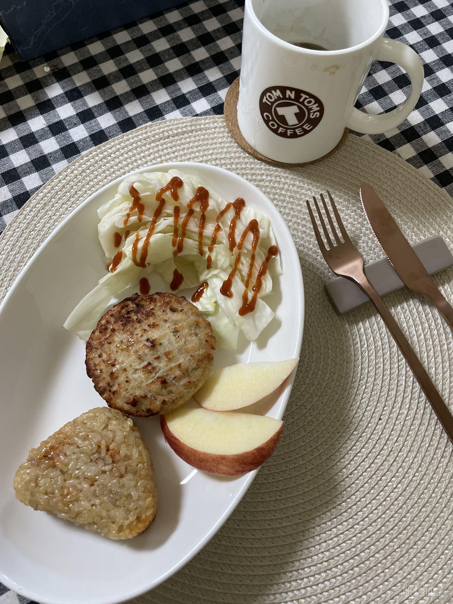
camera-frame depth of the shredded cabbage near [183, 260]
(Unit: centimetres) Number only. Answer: 46.7
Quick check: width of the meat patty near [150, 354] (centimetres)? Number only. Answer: 8.3
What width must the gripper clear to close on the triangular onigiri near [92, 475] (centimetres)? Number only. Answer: 8.1
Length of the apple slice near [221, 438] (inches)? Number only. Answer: 2.8
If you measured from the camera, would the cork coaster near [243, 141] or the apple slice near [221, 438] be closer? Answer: apple slice
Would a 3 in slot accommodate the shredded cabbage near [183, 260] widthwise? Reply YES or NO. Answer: NO
